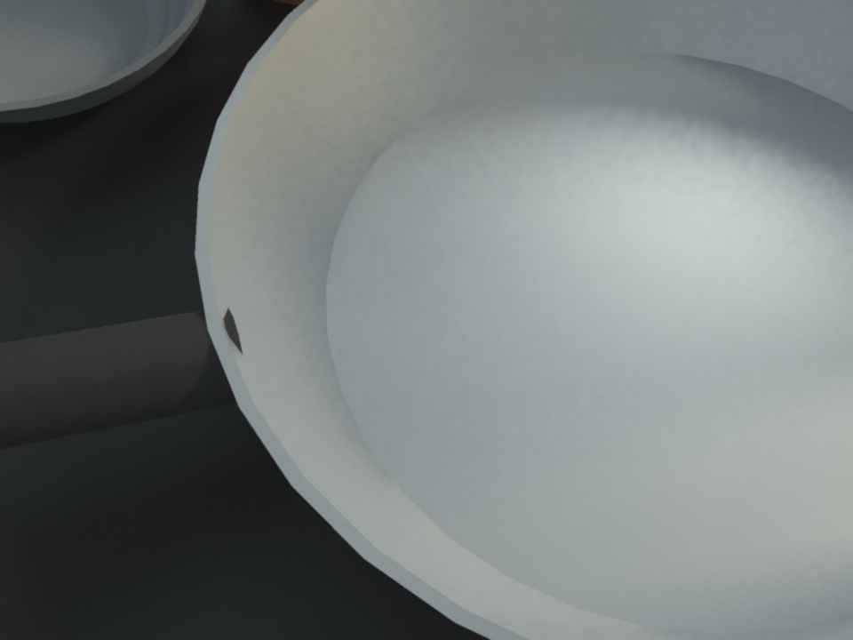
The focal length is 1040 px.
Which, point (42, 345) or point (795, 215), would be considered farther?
point (795, 215)

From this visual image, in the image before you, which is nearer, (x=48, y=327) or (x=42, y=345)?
(x=42, y=345)

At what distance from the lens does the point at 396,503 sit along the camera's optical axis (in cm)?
23.6

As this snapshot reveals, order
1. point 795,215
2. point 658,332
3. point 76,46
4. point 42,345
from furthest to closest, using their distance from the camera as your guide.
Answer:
point 76,46 > point 795,215 > point 658,332 > point 42,345

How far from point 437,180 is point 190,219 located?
7.2 centimetres

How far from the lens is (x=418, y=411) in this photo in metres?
0.260

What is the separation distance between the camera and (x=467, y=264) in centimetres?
28.5

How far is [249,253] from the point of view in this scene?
252 millimetres

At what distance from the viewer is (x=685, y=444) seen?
10.06 inches

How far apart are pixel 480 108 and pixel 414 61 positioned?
0.082 feet

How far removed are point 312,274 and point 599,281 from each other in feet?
0.254

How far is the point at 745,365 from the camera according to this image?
0.268 meters

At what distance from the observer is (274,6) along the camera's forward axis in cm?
35.0

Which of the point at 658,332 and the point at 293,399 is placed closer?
the point at 293,399

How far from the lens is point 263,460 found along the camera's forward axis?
0.257m

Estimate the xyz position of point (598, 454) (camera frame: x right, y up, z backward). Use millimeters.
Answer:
(42, -33, -254)

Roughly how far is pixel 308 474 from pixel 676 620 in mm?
90

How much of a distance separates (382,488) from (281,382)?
0.034 m

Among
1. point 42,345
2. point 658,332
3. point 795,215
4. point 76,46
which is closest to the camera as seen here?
point 42,345

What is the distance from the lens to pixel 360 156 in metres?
0.301

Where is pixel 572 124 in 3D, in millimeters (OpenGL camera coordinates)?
(44, 59, -315)

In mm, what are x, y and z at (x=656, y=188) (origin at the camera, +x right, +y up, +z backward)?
(66, 38, -301)

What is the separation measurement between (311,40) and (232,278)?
0.265 ft
